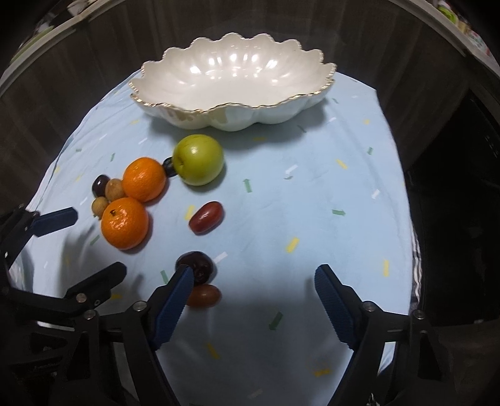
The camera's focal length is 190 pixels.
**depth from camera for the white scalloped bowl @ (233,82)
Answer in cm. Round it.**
about 26 cm

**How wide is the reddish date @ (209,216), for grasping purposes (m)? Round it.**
about 0.02 m

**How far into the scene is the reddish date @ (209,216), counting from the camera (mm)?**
about 155 mm

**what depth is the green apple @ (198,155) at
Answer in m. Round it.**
about 0.15 m

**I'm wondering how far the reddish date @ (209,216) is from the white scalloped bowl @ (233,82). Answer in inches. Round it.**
about 10 in

